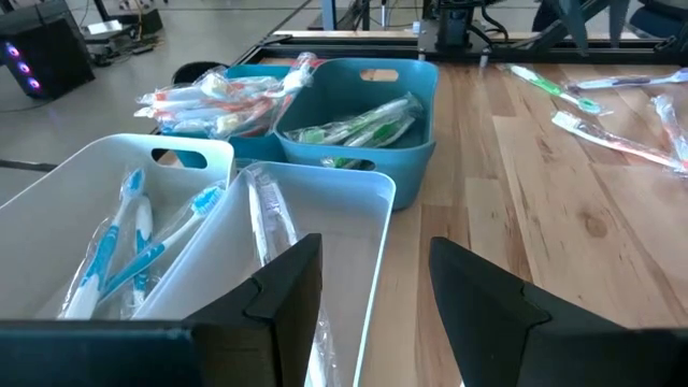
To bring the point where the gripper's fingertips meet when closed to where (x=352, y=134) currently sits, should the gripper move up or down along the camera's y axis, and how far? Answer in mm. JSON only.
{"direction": "up", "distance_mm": 81}

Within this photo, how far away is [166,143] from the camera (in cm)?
30.2

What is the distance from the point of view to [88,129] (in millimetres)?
2296

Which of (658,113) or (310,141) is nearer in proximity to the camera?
(310,141)

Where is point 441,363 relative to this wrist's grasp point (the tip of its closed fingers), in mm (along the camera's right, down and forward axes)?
(51, 88, 112)

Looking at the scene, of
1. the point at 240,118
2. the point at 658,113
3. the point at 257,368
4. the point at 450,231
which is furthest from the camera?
the point at 658,113

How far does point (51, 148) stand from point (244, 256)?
8.350 ft

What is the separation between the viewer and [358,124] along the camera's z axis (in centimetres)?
36.3

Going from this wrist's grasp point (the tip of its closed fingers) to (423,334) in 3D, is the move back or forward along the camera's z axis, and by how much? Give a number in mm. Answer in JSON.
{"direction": "forward", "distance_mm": 127}

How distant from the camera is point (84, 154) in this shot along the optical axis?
28.6 cm

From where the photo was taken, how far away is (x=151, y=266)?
26.6 centimetres

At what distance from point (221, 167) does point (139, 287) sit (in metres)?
0.112

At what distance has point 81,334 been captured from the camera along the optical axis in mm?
34

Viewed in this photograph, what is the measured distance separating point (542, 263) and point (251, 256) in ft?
0.775

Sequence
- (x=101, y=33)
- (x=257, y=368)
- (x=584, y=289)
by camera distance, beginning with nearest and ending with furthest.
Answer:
(x=257, y=368), (x=584, y=289), (x=101, y=33)

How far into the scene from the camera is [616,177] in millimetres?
353

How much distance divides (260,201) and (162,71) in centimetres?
337.8

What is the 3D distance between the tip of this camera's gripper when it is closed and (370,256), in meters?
0.185

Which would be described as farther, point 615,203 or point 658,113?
point 658,113

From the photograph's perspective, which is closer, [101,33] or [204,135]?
[204,135]

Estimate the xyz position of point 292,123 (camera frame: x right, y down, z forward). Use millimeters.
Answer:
(-53, -73, 348)

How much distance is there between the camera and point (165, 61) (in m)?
3.249

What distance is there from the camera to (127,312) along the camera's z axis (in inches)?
9.53

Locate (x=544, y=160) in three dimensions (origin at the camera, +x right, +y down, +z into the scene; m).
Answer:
(0.219, -0.039, 0.382)

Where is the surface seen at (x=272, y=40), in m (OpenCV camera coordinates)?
(-0.151, -0.320, 0.710)

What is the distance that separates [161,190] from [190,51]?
12.122ft

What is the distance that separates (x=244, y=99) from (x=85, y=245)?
202 millimetres
